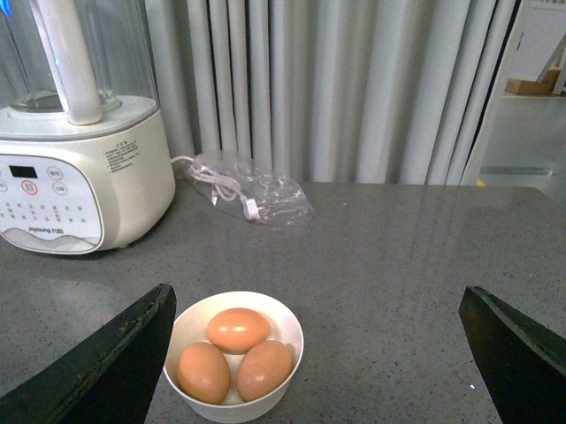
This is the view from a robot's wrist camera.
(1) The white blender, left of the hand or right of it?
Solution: left
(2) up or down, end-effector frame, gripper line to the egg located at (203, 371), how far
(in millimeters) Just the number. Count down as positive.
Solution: 175
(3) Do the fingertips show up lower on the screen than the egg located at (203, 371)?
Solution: no
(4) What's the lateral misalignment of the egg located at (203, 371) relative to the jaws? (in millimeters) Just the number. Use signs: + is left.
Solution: 71
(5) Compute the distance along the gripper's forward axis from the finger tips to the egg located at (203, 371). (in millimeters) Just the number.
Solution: 102
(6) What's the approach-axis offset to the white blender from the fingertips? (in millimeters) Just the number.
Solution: 280
